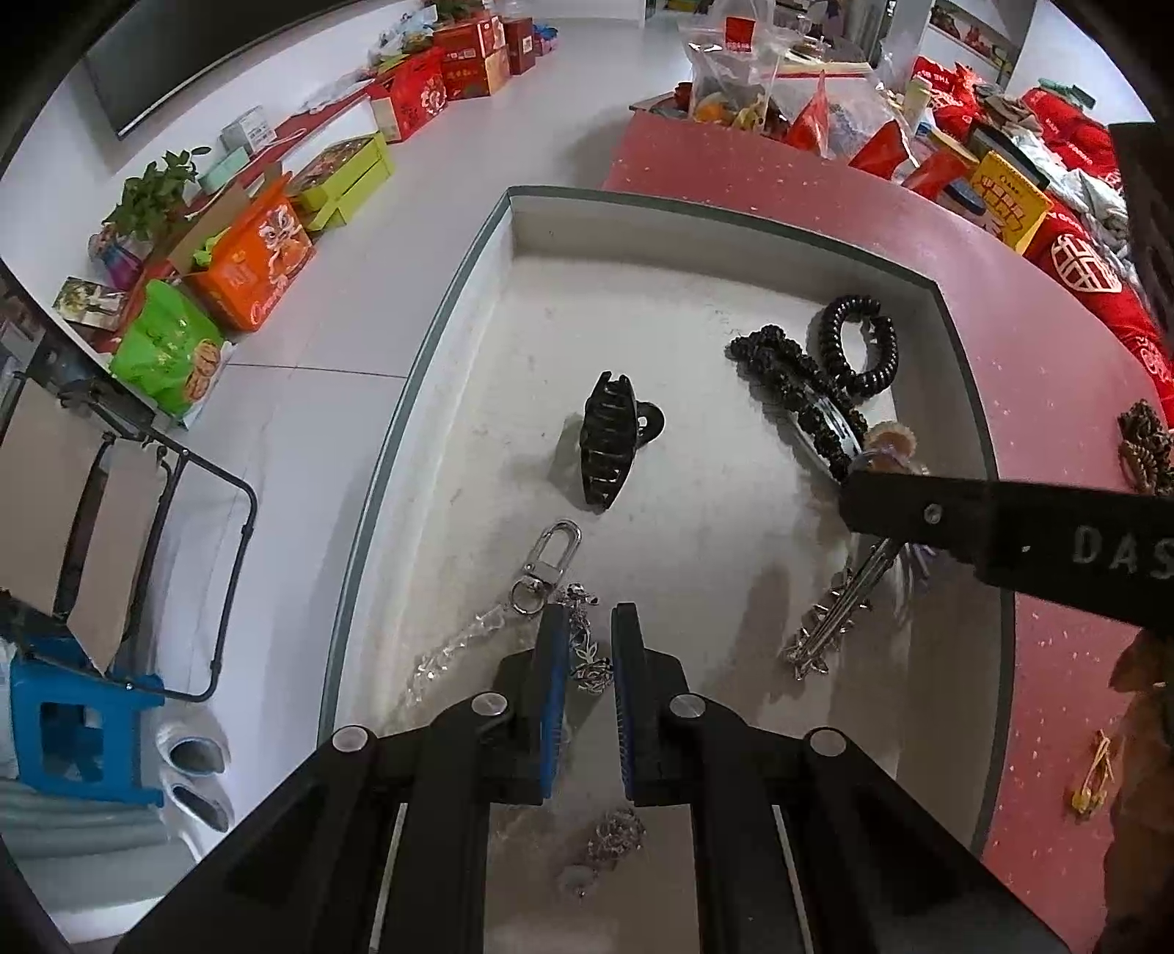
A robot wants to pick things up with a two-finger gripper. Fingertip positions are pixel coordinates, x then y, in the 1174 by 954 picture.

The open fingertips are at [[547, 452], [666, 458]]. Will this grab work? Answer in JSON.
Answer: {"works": true}

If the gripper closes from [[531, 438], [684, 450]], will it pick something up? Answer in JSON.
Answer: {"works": true}

